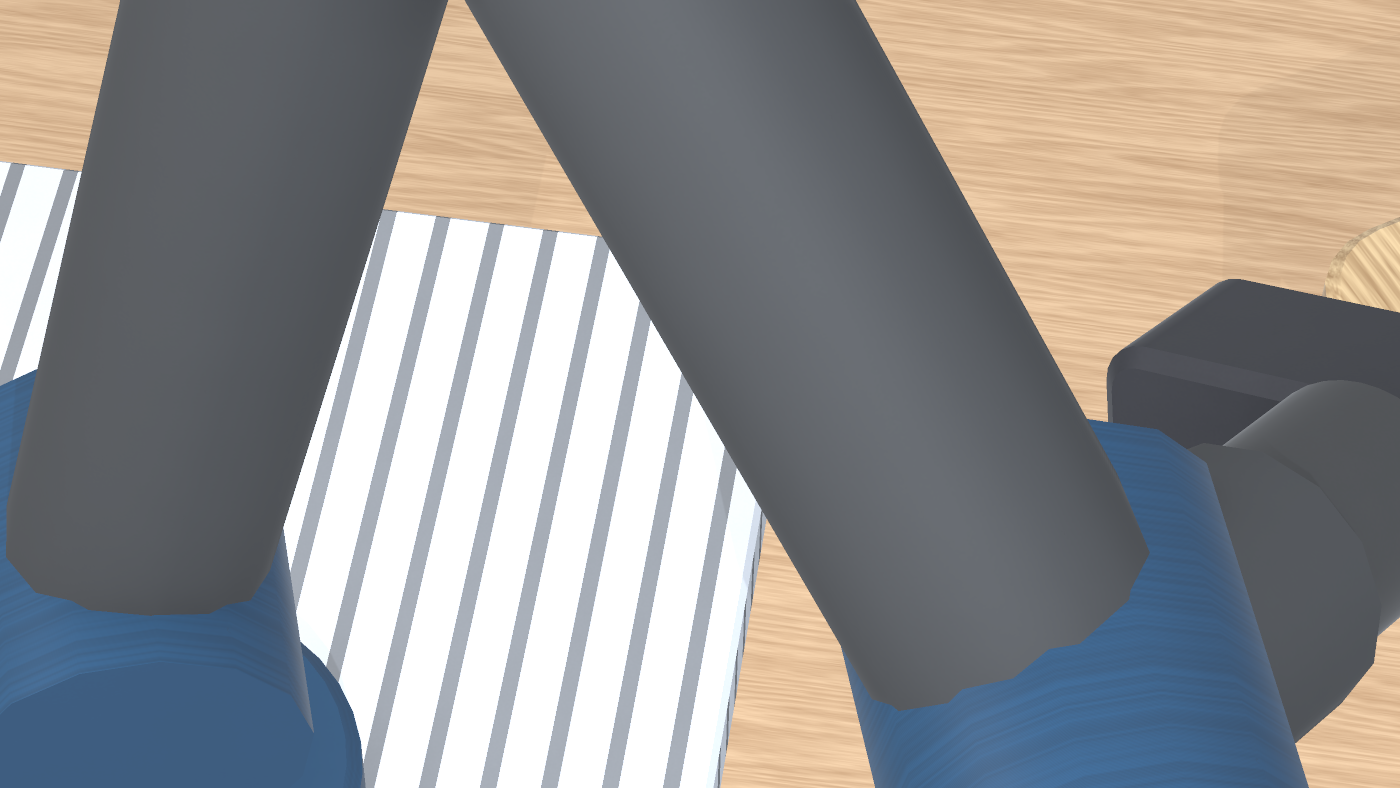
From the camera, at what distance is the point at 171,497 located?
93.0cm

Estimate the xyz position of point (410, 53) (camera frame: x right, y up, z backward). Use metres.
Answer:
(-0.059, 0.070, -0.836)

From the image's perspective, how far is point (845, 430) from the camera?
0.781 metres

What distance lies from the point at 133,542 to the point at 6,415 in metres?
0.079

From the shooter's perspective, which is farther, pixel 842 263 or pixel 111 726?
pixel 111 726

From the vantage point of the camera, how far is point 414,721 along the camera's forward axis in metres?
1.128

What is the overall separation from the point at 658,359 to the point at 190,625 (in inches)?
10.52

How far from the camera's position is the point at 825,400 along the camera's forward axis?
0.779 metres

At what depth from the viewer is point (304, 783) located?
3.527 feet

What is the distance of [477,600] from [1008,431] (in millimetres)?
387

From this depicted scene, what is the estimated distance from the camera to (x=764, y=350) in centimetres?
77.8

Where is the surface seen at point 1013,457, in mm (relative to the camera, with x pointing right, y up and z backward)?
(61, -12, -789)

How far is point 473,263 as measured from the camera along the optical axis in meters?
1.224

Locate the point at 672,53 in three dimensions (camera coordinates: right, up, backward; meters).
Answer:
(-0.005, 0.063, -0.757)

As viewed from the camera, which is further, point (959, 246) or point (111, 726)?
point (111, 726)

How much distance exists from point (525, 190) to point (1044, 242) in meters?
0.310

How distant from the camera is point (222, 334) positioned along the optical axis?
2.905ft

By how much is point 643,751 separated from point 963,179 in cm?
135.1

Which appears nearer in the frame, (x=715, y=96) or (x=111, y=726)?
(x=715, y=96)

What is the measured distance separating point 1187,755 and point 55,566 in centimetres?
30.6

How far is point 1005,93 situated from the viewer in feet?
8.151
